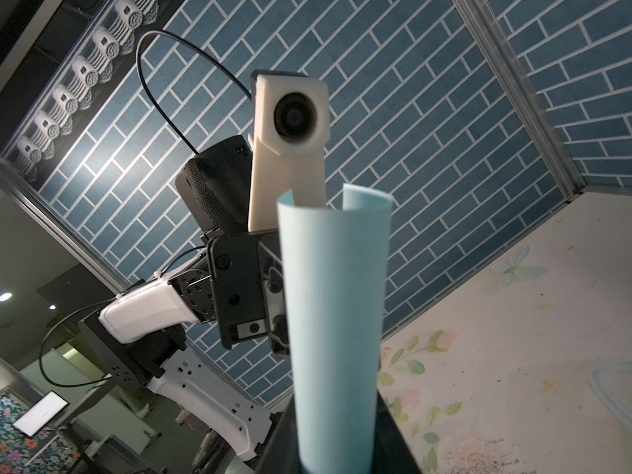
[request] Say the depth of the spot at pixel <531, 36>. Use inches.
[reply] Approx. 18.9 in.
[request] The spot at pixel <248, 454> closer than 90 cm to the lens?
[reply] Yes.
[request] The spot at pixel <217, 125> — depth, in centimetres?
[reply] Approx. 60.6 cm.
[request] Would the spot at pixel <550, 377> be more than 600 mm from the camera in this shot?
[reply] No.
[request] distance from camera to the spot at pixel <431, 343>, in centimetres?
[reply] Approx. 52.8 cm.
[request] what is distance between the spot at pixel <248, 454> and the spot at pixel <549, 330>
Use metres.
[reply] Approx. 0.502 m.
